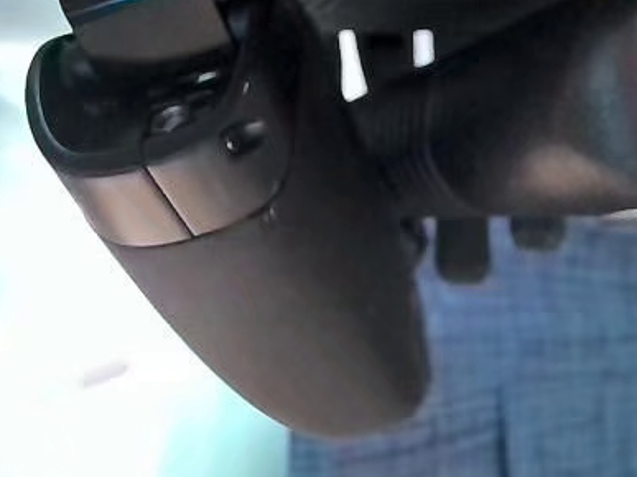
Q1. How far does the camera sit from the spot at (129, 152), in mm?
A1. About 58 mm.

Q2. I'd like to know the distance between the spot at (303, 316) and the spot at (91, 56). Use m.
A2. About 0.045 m.

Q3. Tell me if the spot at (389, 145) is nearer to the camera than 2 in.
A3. No.

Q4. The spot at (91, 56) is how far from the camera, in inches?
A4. About 2.3 in.

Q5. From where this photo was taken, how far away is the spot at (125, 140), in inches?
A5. About 2.3 in.

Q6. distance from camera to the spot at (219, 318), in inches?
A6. About 3.1 in.

